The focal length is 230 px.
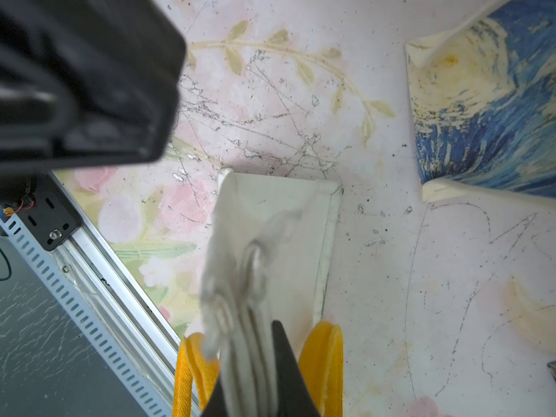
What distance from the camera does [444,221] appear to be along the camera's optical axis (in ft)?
0.907

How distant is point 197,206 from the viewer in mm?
283

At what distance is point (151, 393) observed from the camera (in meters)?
0.345

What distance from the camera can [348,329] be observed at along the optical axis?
0.309 meters

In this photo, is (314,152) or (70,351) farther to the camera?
(70,351)

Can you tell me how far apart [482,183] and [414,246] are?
10.1cm

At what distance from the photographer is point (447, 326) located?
303 mm

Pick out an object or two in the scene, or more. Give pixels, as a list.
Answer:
- yellow handle (322, 361)

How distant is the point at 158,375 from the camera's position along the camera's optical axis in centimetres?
33.9

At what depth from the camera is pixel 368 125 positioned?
0.258 metres

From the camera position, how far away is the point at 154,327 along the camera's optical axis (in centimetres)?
32.4

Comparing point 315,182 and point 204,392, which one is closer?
point 204,392

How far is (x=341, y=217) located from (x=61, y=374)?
1.602 feet

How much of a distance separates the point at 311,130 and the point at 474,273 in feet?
0.777

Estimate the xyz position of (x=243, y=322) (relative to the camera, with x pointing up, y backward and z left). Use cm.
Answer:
(-3.2, -7.0, 1.1)

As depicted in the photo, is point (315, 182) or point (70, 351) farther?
point (70, 351)

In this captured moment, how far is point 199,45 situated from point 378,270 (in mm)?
315

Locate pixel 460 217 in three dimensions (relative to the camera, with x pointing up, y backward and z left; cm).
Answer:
(-0.9, -27.5, -19.6)
